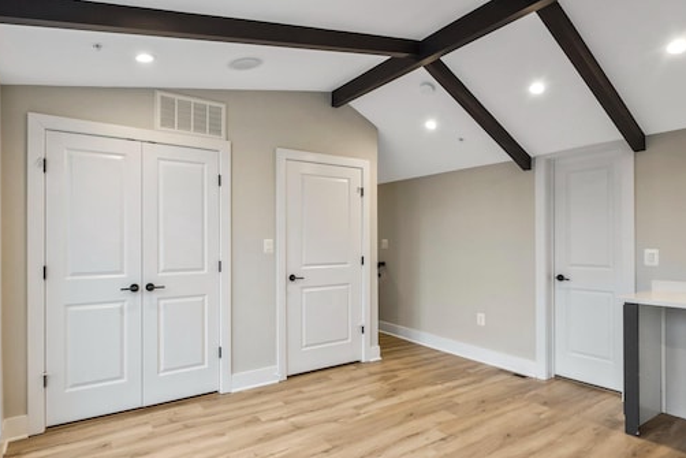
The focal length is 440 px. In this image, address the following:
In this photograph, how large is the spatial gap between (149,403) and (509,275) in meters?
3.32

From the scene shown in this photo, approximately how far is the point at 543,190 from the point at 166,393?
11.7 ft

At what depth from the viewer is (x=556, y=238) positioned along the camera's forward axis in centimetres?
394

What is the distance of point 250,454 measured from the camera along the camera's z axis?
8.07ft

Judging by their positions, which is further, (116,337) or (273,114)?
(273,114)

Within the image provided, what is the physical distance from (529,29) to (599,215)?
1716 millimetres

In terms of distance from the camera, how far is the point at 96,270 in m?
2.97

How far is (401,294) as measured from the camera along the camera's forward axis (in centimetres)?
546

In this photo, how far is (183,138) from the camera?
3.35 metres

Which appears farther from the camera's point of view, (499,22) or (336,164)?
(336,164)

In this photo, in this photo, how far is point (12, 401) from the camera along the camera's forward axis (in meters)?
2.65

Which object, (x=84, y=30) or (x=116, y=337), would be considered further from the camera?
(x=116, y=337)

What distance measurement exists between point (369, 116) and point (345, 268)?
1.52 meters

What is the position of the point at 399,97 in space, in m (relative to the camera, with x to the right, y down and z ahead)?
(0.50, -1.15, 3.91)

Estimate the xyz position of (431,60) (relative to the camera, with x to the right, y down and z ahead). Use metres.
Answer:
(0.61, -1.17, 3.12)

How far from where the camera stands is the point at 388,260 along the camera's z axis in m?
5.69

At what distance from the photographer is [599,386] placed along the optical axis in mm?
3620

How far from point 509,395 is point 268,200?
2.53 meters

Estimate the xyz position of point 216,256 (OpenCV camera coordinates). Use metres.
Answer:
(-1.02, 0.22, 3.48)

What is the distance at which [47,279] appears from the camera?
280cm

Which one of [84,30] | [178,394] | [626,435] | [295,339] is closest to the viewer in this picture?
[84,30]

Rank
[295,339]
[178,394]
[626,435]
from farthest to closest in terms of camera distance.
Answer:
[295,339]
[178,394]
[626,435]

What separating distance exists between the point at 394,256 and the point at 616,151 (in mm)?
2745
